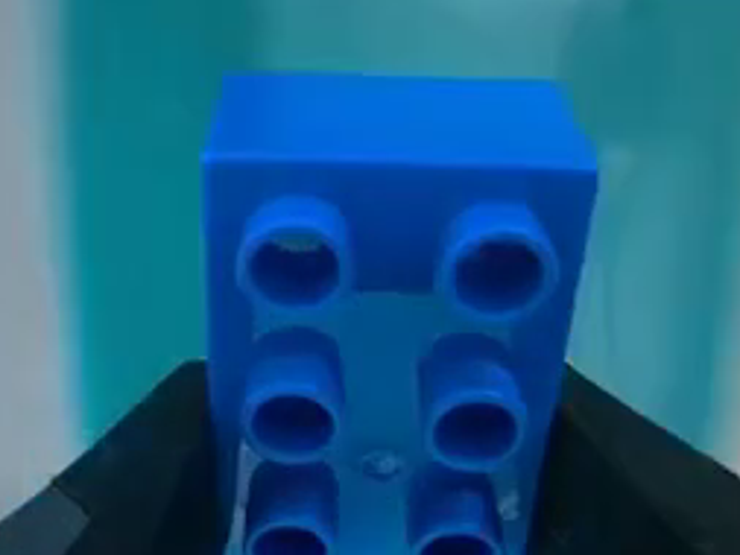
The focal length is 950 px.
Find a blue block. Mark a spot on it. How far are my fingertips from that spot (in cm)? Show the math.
Where the fingertips would meet: at (388, 402), depth: about 11.0 cm
Blue block: at (399, 188), depth: about 7.8 cm
Ahead = object depth - fingertip depth = 7.8 - 11.0 = -3.2 cm
Right of the fingertips: about -0.2 cm
Down from the fingertips: about -2.3 cm
Distance = sqrt(ahead^2 + right^2 + down^2) = sqrt((-3.2)^2 + (-0.2)^2 + (-2.3)^2) = 3.9 cm
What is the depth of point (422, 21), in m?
0.24
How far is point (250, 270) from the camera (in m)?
0.08
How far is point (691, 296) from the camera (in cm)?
23.3
